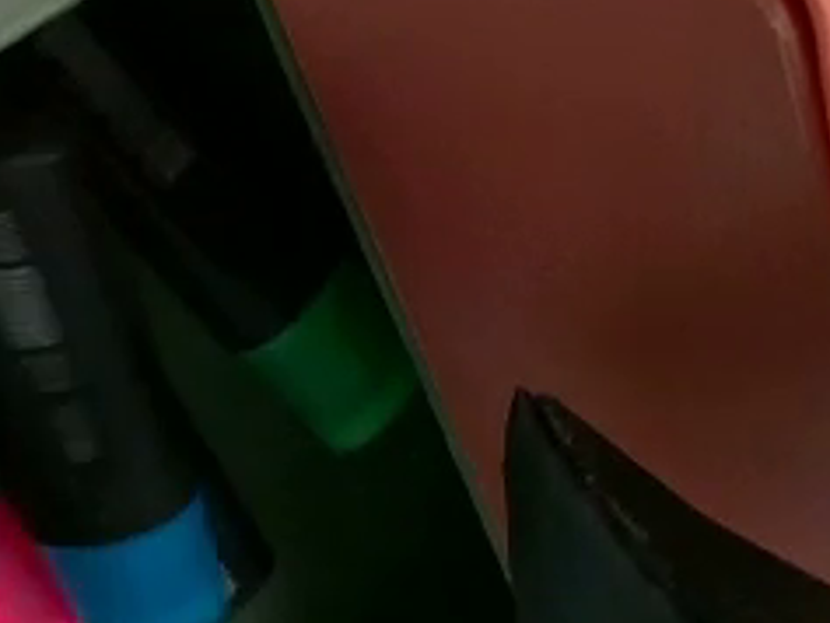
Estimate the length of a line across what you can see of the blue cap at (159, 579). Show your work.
Physical size: about 2.3 cm
Edge pixels: (78, 608), (220, 558)
Size in pixels = sqrt((220 - 78)^2 + (608 - 558)^2) = 151 px
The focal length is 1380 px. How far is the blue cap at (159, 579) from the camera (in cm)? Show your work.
Depth = focal length * physical size / size in pixels = 1380 * 2.3 / 151 = 21.0 cm
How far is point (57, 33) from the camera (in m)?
0.200
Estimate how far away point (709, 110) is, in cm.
10.8
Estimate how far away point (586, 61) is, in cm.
11.6
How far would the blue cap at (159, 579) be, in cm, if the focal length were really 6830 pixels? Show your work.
Depth = focal length * physical size / size in pixels = 6830 * 2.3 / 151 = 104.0 cm
